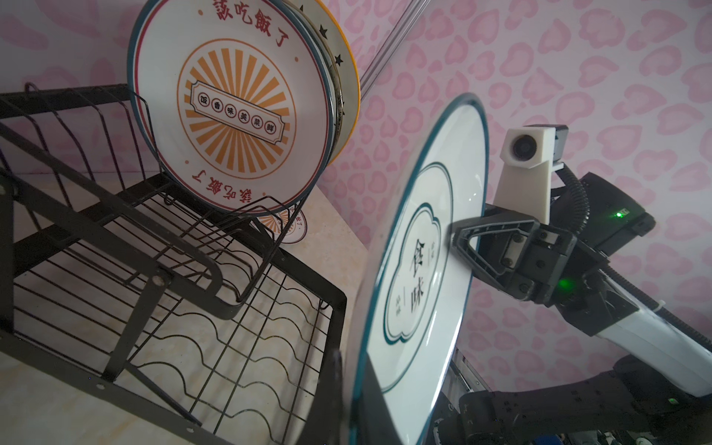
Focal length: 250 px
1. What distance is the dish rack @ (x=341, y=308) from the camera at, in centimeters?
51.8 centimeters
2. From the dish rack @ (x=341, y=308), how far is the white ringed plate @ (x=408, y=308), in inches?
15.2 inches
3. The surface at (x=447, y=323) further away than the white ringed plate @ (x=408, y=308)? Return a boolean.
true
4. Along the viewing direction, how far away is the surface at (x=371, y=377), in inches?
3.0 inches
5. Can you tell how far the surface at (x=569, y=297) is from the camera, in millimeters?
271 millimeters
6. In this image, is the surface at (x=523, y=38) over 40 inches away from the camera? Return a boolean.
false
